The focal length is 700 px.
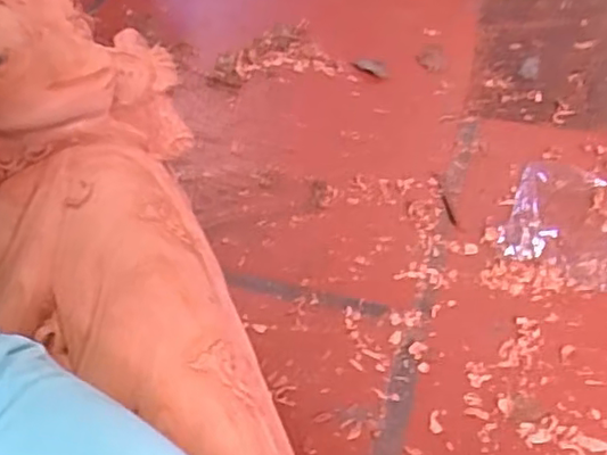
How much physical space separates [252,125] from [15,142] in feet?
1.198

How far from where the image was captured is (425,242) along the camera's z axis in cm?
68.0

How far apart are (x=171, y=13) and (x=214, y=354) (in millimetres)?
740

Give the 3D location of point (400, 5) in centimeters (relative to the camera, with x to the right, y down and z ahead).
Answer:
(13.7, -31.6, 99.6)

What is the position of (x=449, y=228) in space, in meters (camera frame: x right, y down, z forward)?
(0.143, 0.001, 0.690)

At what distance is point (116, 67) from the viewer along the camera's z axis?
0.462 meters

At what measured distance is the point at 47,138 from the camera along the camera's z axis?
0.456m

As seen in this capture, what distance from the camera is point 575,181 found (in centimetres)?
71.7

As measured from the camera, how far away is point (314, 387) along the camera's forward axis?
1.961 ft

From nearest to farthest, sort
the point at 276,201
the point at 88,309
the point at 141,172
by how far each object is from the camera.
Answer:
1. the point at 88,309
2. the point at 141,172
3. the point at 276,201

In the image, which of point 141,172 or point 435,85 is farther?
point 435,85

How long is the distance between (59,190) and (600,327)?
0.465 meters

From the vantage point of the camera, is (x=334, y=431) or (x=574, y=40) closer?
(x=334, y=431)

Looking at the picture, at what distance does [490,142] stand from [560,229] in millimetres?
147

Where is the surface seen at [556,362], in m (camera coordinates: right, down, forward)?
(0.214, 0.114, 0.595)

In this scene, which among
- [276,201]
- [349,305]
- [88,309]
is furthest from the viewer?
[276,201]

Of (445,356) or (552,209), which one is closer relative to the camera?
(445,356)

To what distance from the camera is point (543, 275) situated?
2.112ft

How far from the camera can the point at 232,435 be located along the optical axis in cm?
31.4

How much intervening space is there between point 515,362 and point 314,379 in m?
0.171

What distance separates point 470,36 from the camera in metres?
0.885

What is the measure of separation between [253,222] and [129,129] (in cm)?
24.7

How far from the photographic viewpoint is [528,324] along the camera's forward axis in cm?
62.0
